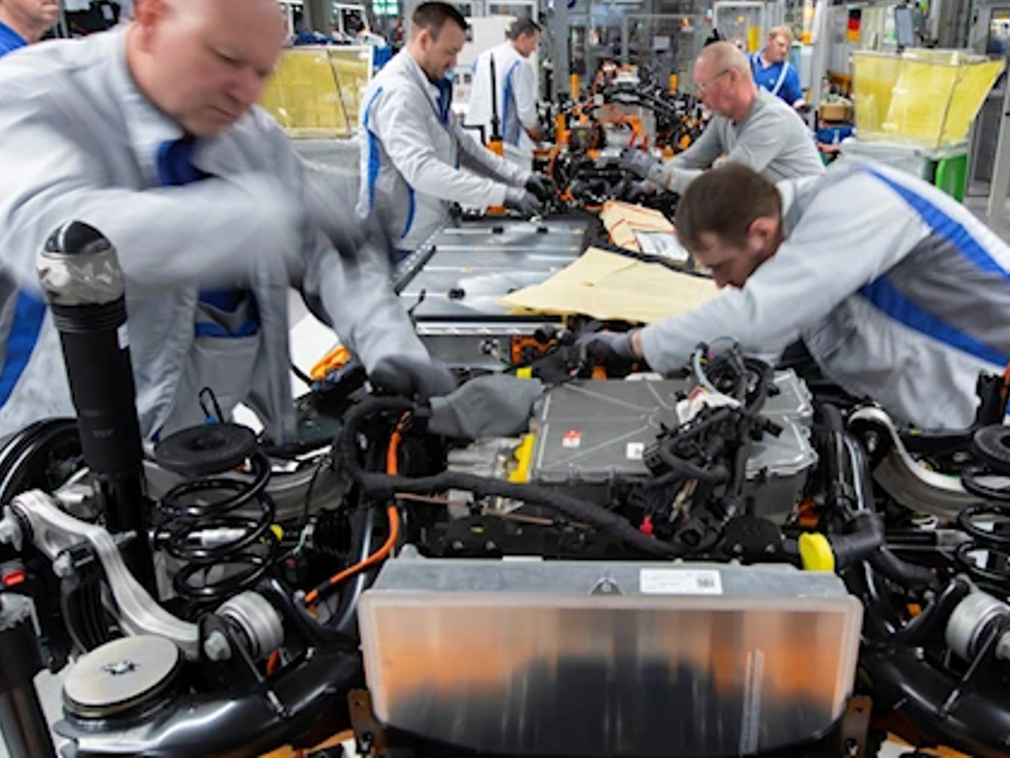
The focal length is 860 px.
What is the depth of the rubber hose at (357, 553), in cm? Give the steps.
Edge pixels: (374, 507), (335, 630)
Real span ≈ 21.3 cm
Span in pixels = √((374 − 335)² + (630 − 507)²) = 129 px
Depth = focal length × real span ÷ span in pixels = 860 × 21.3 ÷ 129 = 142.0 cm
